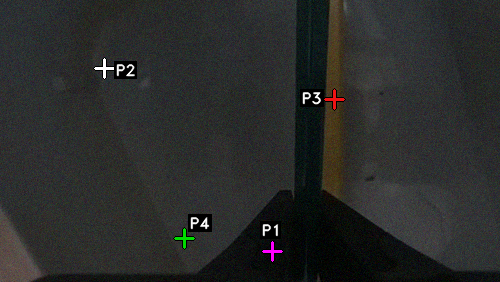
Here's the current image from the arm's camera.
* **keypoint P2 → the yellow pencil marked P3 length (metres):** 0.09
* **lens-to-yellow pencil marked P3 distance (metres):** 0.12
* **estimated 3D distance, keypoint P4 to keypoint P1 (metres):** 0.09
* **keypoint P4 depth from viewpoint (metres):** 0.14
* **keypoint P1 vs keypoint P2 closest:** keypoint P1
